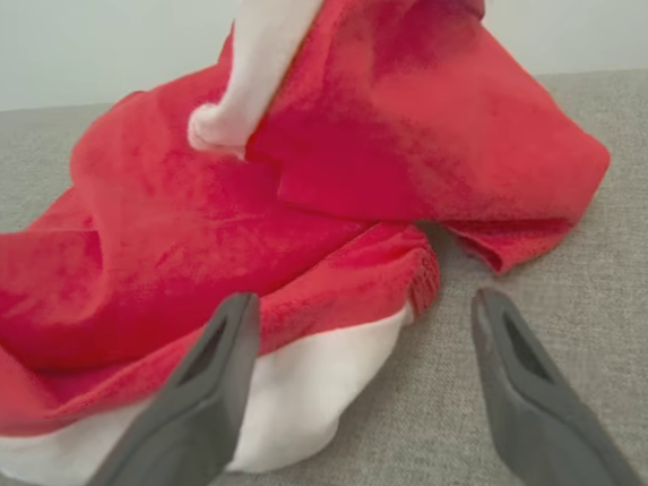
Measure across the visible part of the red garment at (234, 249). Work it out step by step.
Physical span ~ 16.7 cm
Opposite edges: (3, 474), (484, 7)
Apparent span = sqrt((484 - 3)**2 + (474 - 7)**2) = 670 px
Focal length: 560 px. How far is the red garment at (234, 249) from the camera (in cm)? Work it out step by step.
Depth = focal length * physical span / apparent span = 560 * 16.7 / 670 = 14.0 cm
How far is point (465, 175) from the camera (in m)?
0.143
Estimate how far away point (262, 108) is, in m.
0.123
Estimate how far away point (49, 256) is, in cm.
13.9
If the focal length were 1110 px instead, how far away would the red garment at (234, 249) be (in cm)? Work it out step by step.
Depth = focal length * physical span / apparent span = 1110 * 16.7 / 670 = 27.7 cm
